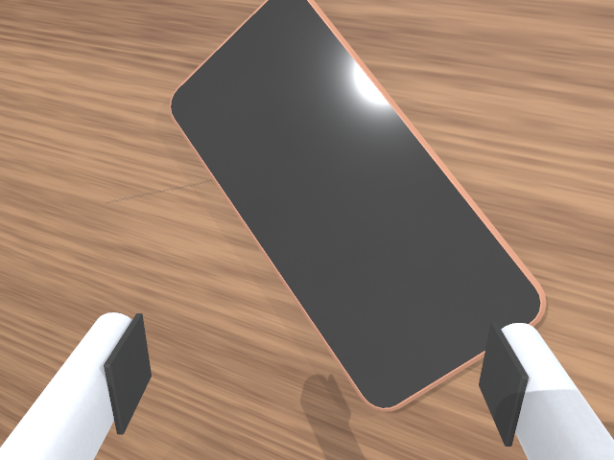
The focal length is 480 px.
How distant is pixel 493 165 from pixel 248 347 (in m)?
0.12

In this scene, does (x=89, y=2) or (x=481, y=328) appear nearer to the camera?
(x=481, y=328)

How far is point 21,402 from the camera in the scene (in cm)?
24.2

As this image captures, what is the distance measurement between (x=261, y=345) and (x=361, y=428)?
0.168ft

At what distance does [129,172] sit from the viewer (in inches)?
8.61

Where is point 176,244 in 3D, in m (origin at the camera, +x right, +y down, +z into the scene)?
(-0.058, 0.007, 0.211)

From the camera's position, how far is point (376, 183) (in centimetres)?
17.4

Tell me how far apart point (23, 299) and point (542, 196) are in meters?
0.24

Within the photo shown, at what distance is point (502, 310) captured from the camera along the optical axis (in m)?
0.16

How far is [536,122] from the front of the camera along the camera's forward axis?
164 millimetres

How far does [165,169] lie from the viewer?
0.696 ft

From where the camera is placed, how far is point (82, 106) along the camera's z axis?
8.92 inches

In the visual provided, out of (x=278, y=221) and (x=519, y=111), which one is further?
(x=278, y=221)

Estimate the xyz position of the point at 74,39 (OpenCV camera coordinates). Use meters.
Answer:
(-0.111, -0.091, 0.228)

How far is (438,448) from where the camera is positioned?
0.577 feet

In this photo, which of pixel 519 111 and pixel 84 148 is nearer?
pixel 519 111

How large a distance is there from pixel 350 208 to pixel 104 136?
0.12 m
